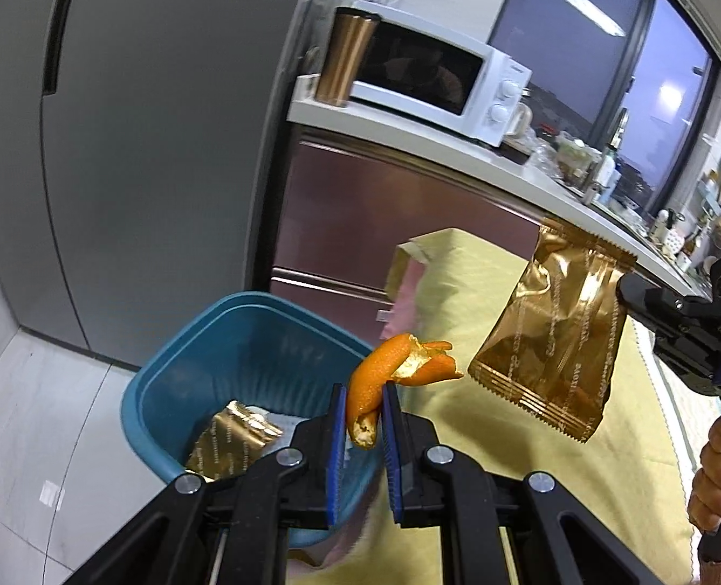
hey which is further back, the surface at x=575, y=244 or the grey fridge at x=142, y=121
the grey fridge at x=142, y=121
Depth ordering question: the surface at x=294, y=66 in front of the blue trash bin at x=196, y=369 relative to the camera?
no
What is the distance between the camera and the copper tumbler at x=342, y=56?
around 19.5 inches
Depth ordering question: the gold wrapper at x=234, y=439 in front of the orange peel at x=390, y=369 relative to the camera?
no
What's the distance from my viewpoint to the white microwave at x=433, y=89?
around 26.2 inches
